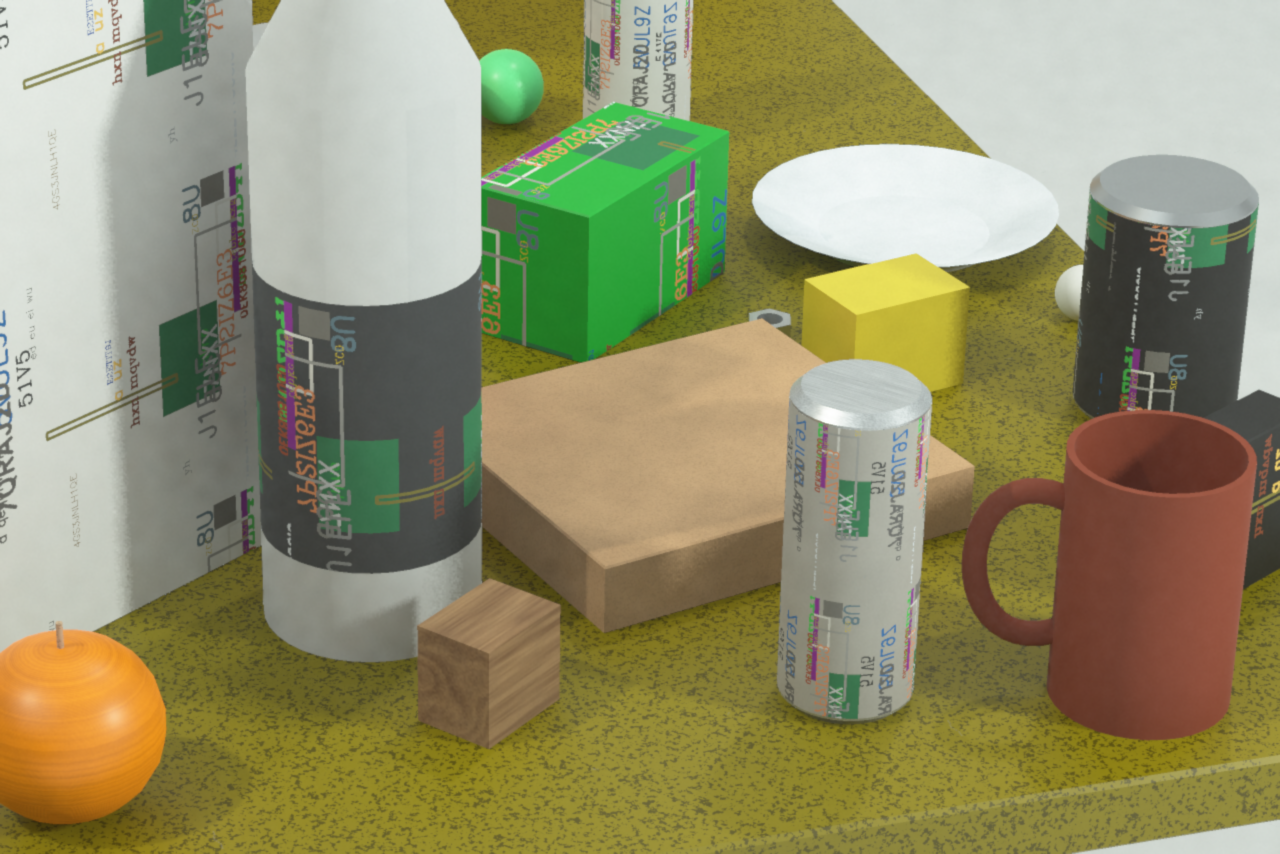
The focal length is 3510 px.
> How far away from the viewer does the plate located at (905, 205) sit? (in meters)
1.78 m.
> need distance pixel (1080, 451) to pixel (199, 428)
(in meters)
0.35 m.
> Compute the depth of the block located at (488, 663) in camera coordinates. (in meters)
1.31 m.
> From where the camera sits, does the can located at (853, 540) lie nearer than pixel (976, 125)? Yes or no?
Yes.
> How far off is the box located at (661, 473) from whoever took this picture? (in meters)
1.46 m.
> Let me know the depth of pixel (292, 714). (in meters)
1.35 m.
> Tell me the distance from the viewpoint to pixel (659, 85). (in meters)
1.82 m.
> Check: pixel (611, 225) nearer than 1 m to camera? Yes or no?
No.
